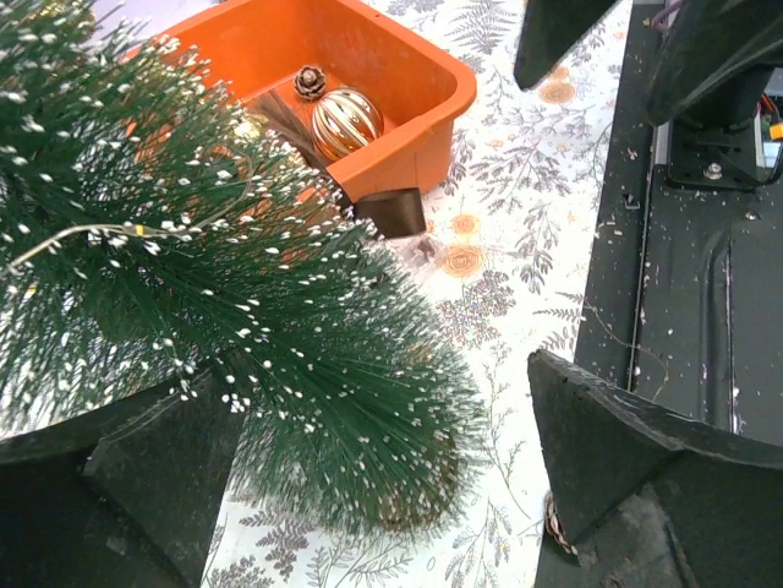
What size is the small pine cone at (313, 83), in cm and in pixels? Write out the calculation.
Real span ~ 3.8 cm
Edge pixels: (295, 83), (326, 83)
Span in the image = 326 - 295 = 31 px
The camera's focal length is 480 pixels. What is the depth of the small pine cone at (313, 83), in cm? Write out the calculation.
Depth = focal length * real span / span in the image = 480 * 3.8 / 31 = 58.8 cm
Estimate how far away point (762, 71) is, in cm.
40.8
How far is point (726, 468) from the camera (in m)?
0.06
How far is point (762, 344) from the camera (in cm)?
33.8
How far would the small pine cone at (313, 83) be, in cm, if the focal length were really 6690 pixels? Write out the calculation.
Depth = focal length * real span / span in the image = 6690 * 3.8 / 31 = 820.1 cm
